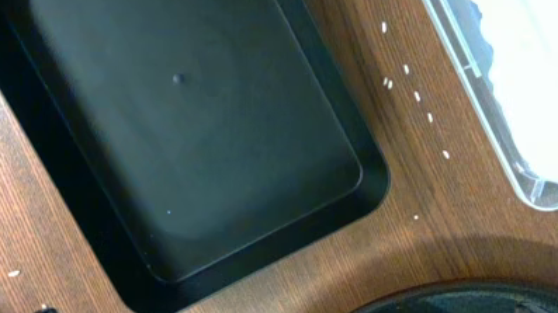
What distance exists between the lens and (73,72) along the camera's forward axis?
12.42 inches

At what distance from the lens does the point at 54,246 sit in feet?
1.062

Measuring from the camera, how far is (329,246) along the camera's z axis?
325 millimetres

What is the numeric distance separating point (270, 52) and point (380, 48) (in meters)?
0.076

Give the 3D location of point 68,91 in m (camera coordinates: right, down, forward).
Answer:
(-0.144, -0.044, 0.316)

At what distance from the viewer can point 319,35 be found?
0.971 ft

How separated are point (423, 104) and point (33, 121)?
26.2cm

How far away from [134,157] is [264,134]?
0.302 feet

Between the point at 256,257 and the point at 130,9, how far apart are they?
19.0 cm

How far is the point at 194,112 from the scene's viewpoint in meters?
0.318

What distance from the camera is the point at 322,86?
31.6cm

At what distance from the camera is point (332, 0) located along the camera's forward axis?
12.43 inches

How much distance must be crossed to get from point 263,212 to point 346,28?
0.460 ft

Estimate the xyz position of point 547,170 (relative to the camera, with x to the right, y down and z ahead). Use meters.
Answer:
(0.183, 0.010, 0.305)

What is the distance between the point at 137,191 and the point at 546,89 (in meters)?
0.283

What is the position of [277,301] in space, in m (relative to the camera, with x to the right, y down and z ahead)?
(-0.001, 0.105, 0.327)

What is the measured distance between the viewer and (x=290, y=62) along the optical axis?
316 mm

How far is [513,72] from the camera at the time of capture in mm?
301
